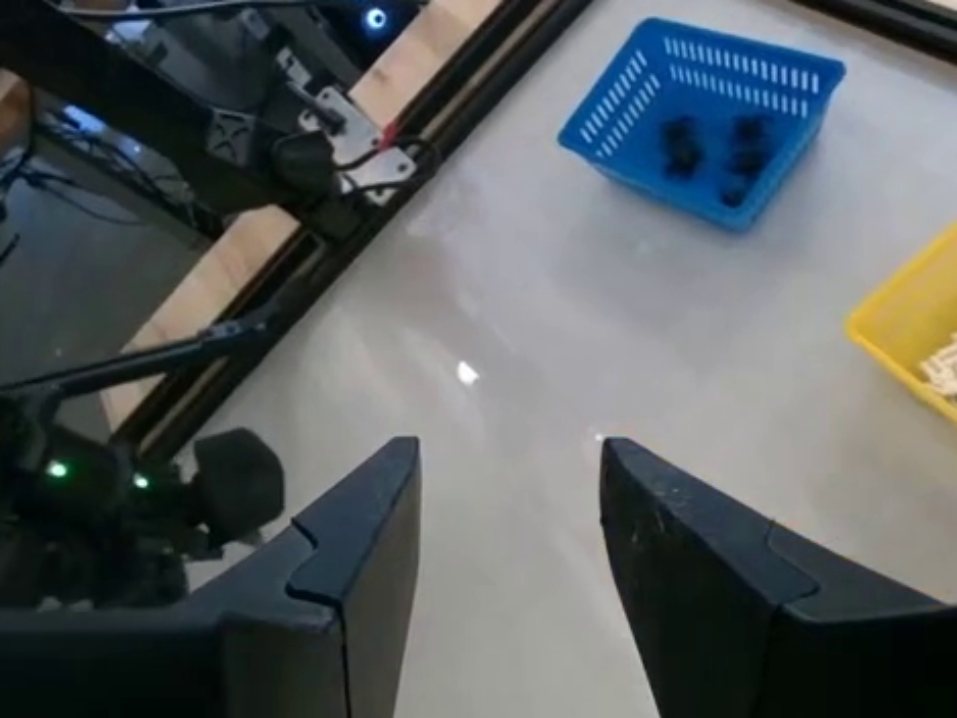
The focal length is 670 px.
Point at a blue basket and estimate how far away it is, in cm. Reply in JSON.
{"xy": [696, 72], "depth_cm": 48.4}
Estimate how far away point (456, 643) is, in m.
0.454
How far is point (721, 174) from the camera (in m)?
0.467
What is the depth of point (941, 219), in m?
0.390
